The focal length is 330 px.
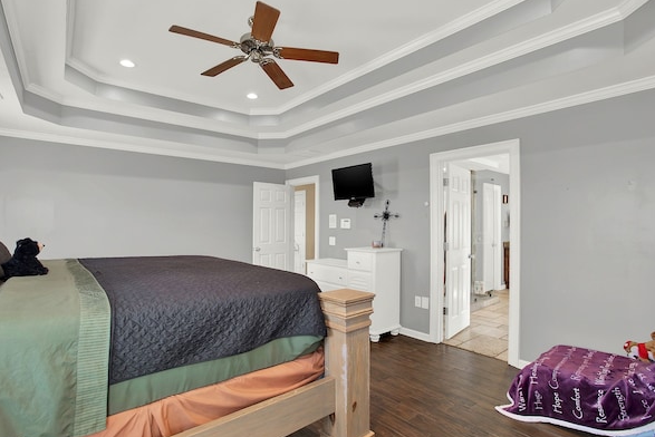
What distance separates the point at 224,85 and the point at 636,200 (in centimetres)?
366

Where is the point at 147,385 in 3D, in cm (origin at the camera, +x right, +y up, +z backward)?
(-63, -58, -113)

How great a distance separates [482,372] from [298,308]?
216 cm

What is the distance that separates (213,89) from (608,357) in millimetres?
4125

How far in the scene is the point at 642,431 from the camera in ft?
6.06

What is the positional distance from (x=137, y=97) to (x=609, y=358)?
186 inches

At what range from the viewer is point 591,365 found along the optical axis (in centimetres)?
220

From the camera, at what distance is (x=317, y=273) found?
429 cm

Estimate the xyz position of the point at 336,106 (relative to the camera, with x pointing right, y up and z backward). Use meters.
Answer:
(0.09, 1.20, -3.58)

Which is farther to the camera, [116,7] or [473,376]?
[473,376]

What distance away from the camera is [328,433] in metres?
1.74

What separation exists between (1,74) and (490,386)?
4311 mm

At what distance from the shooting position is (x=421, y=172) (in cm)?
377

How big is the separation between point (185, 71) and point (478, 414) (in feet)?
12.2

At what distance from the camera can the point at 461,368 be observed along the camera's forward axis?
2.95 meters

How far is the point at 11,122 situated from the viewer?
327 centimetres

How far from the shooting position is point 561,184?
9.12ft

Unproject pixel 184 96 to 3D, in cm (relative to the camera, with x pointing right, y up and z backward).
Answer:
(-162, 138, -376)

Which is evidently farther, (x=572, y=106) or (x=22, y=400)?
(x=572, y=106)

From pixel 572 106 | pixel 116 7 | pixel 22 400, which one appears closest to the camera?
pixel 22 400

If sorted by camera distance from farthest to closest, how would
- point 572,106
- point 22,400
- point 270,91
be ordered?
point 270,91 → point 572,106 → point 22,400

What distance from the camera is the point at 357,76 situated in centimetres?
319

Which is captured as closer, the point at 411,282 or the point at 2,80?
the point at 2,80
